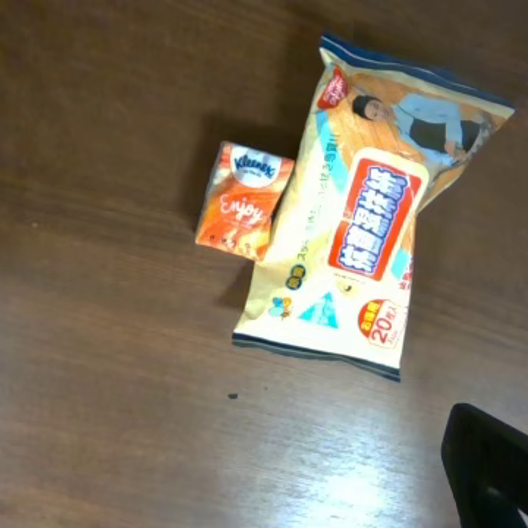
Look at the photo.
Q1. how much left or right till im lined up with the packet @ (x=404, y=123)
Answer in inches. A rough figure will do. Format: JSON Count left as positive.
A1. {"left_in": -5}

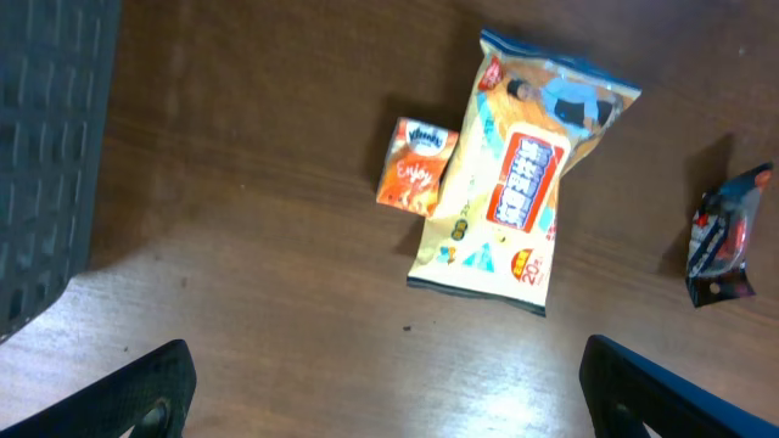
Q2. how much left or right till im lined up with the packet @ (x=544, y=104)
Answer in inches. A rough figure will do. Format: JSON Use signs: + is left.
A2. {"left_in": -5}

